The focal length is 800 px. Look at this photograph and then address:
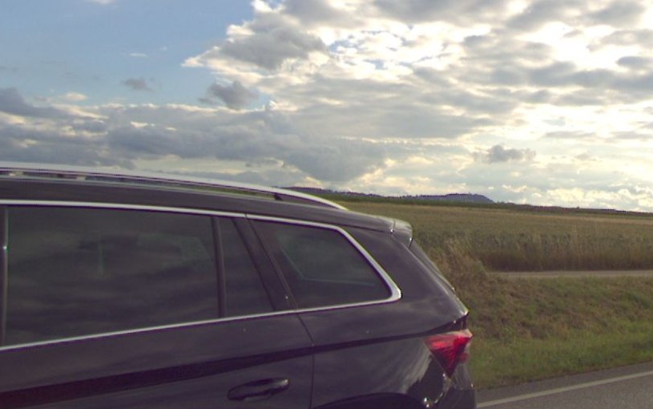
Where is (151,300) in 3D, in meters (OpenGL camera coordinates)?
(-0.58, -0.31, -2.72)

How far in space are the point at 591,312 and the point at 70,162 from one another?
1301 cm

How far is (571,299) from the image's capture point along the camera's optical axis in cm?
1444

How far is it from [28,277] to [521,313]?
1178cm

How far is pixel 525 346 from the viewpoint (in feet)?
33.3

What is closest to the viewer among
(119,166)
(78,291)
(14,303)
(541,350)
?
(14,303)

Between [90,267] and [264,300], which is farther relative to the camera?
[264,300]

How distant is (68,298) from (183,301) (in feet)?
1.44

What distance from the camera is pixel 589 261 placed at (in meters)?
21.7

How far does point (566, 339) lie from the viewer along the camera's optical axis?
453 inches

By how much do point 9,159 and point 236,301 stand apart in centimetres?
82

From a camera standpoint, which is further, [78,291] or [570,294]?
[570,294]

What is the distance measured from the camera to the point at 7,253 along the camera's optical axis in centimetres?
240

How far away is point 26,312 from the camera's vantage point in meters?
2.42

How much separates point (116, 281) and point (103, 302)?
0.13 m

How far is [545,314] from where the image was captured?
13.5 m

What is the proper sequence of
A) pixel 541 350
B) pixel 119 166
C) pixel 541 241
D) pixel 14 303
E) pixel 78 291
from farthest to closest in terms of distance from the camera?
pixel 541 241, pixel 541 350, pixel 119 166, pixel 78 291, pixel 14 303

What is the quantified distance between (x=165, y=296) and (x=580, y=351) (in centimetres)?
777

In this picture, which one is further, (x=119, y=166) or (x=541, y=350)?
(x=541, y=350)

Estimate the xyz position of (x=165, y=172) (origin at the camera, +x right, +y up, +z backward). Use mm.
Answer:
(-556, 108, -2846)

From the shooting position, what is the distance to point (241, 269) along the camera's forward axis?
2.79m

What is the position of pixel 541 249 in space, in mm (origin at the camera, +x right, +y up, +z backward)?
(5710, -1146, -20663)

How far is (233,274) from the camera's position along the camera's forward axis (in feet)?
8.72
